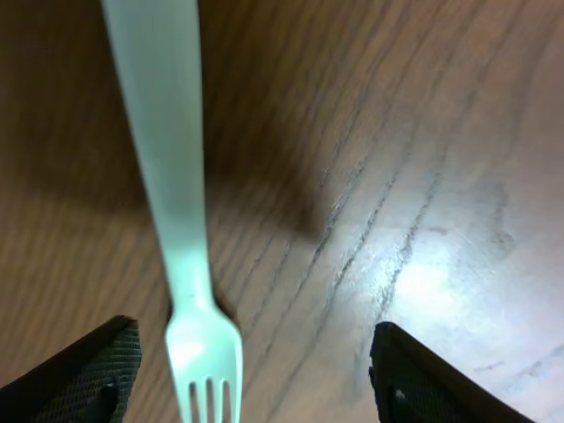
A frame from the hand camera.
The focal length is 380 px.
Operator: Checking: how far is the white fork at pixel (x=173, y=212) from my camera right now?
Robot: Somewhere near 113 millimetres.
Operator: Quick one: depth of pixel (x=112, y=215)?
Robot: Maybe 114 millimetres.
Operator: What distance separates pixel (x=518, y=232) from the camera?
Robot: Approximately 120 millimetres.
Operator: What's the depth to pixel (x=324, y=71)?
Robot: Roughly 101 millimetres from the viewpoint.
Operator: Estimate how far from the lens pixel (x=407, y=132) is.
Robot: About 108 millimetres from the camera.
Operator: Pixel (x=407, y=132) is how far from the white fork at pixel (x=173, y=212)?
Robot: Straight line: 71 millimetres.
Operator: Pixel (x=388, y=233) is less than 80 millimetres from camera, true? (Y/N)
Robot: N
